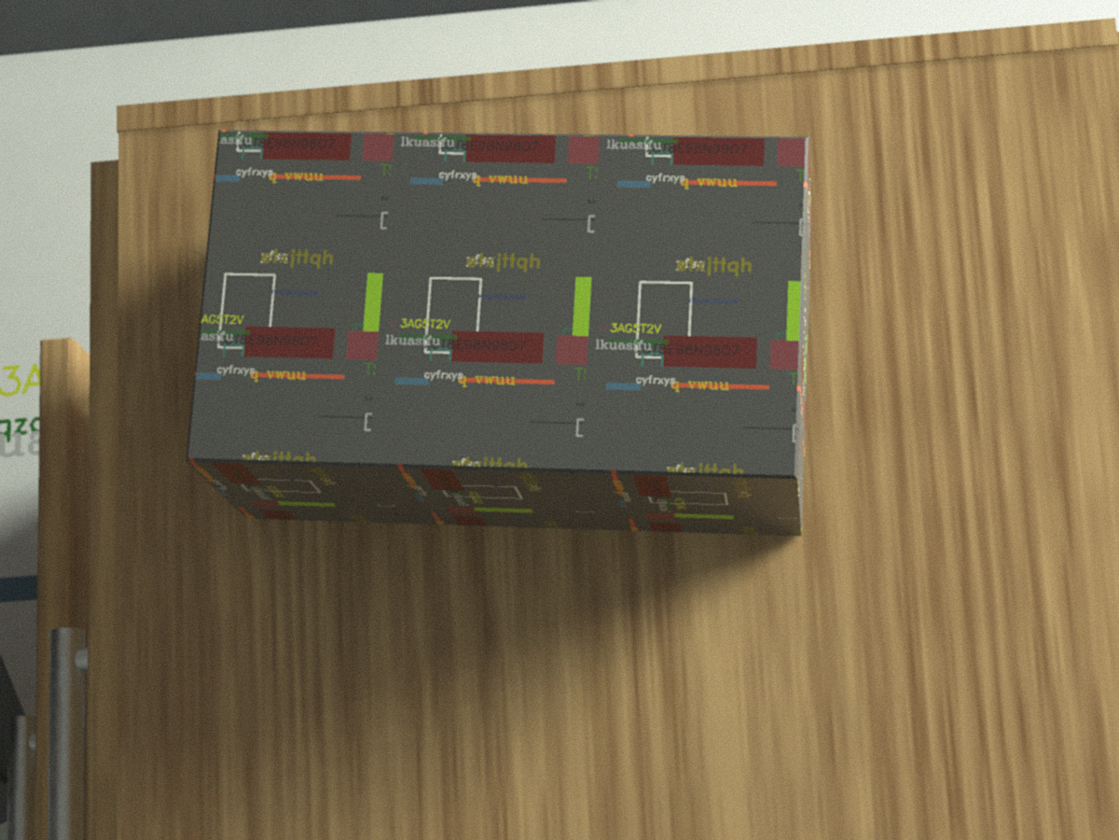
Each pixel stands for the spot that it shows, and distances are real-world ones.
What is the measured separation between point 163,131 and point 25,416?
376 mm

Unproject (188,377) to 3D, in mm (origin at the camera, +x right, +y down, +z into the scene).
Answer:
(-107, -12, 700)

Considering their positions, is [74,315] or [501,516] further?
[74,315]

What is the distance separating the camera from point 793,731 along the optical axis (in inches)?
25.77

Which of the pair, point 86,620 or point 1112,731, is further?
point 86,620

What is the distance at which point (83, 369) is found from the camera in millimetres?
911

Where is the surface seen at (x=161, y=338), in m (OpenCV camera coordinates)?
(-0.116, -0.024, 0.704)

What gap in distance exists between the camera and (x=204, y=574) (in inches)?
26.94

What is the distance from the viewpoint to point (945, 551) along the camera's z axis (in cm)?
66.3

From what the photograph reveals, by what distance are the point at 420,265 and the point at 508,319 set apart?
2.8cm

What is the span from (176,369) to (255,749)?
0.113m

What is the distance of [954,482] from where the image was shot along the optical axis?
0.667 meters

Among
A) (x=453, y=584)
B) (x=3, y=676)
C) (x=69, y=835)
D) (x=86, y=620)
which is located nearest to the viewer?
(x=453, y=584)

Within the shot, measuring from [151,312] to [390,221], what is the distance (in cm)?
10.7

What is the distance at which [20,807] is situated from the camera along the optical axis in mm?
927

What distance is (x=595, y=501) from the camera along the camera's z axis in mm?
641

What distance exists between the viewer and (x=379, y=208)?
634 millimetres
